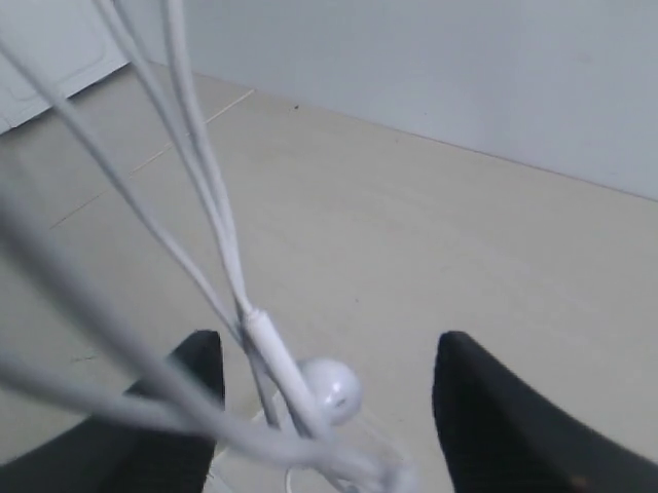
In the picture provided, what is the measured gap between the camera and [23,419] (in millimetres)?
459

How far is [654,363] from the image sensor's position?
1.145 feet

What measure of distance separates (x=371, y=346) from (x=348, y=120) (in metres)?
0.355

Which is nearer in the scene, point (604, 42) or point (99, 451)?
point (99, 451)

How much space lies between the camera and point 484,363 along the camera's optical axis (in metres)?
0.099

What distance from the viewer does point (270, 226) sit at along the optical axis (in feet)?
1.838

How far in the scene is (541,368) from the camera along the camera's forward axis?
367 millimetres

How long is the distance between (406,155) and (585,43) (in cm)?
22.6

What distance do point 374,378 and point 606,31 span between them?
315 mm

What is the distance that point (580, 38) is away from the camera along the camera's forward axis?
40.1 centimetres

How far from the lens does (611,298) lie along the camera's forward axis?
0.393m

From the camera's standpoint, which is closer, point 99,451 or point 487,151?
point 99,451

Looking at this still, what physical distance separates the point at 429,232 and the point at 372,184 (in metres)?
0.105

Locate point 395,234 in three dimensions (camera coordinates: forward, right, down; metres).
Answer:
(0.500, 0.067, 0.008)

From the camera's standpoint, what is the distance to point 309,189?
1.938 feet

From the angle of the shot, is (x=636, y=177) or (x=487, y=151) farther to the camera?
(x=487, y=151)

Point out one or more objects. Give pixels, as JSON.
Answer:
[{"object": "earbud", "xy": [331, 390]}, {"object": "earphone cable", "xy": [269, 350]}]

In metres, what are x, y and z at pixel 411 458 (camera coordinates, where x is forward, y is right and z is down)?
(0.345, 0.057, 0.157)
